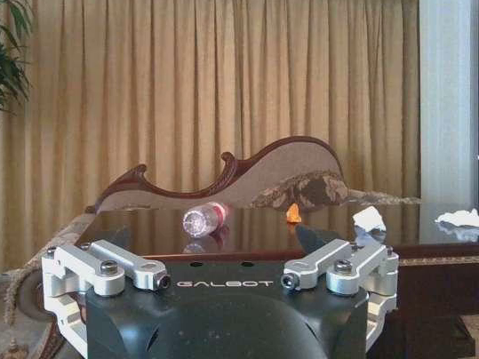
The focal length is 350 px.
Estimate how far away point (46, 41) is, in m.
2.630
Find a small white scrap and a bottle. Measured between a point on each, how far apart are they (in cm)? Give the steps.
Small white scrap: at (369, 219), depth ≈ 78.4 cm
Bottle: at (203, 219), depth ≈ 72.3 cm
Offset in the image plane ≈ 37.4 cm
Depth offset = 78.4 - 72.3 = 6.1 cm
Distance = sqrt(offset in the image plane^2 + depth offset^2) = sqrt(37.4^2 + 6.1^2) = 37.9 cm
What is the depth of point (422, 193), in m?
2.575
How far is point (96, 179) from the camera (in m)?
2.699
